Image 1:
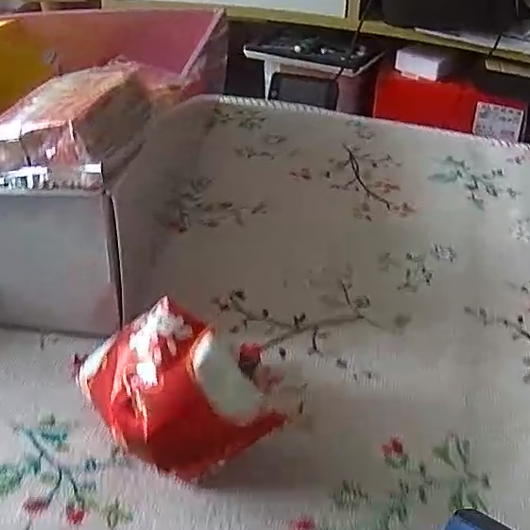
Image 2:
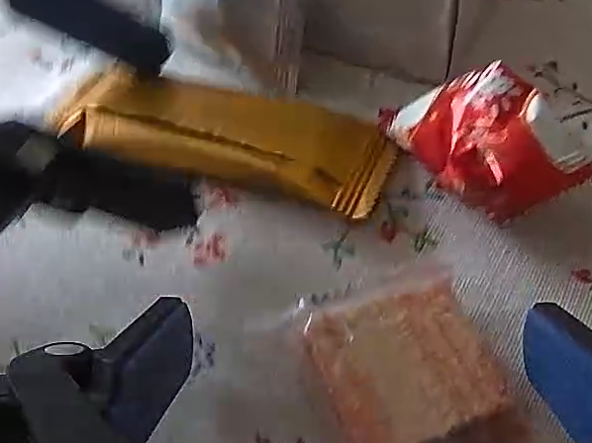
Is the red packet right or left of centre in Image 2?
right

